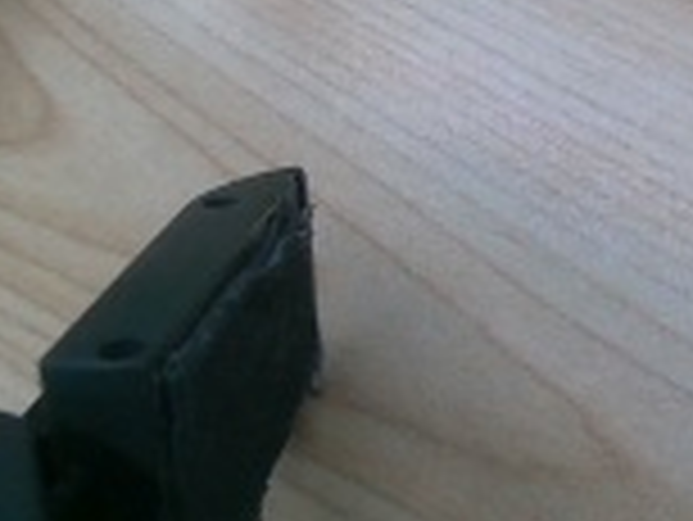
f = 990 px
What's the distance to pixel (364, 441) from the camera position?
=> 10.3 centimeters
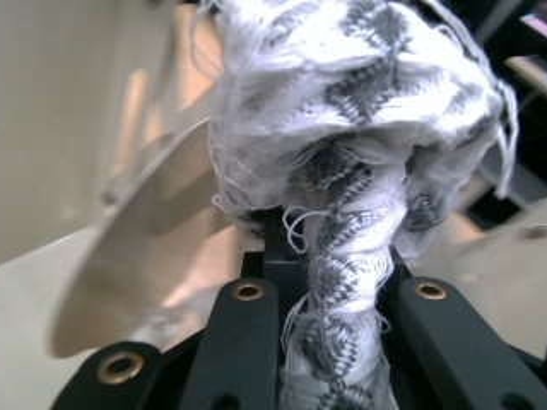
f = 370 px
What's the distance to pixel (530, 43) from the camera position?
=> 156.3 centimeters
